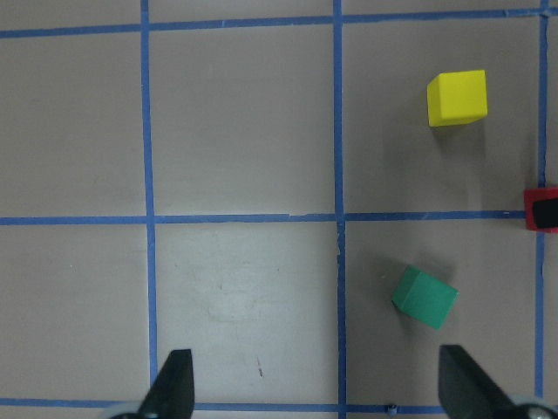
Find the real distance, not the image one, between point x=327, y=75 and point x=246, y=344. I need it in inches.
approx. 13.7 inches
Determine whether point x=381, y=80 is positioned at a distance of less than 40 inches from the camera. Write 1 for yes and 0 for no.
1
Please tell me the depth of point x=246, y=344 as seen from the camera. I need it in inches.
approx. 20.0 inches
